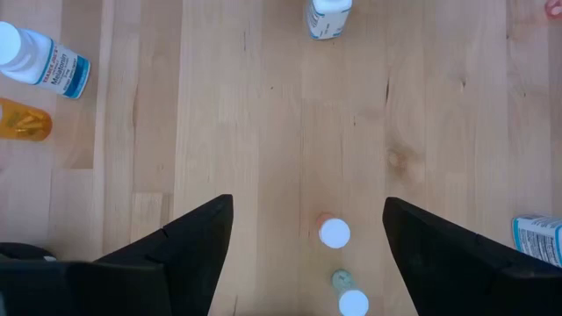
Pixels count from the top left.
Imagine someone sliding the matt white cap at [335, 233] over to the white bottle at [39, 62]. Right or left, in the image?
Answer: left
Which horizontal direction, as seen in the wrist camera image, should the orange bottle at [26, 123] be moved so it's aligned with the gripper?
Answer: right
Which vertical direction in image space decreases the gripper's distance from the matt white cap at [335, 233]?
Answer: down
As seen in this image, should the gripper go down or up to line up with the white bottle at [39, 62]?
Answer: up
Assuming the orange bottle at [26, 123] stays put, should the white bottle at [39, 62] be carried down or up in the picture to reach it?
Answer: down
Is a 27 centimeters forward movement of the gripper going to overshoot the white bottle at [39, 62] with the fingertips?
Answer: yep
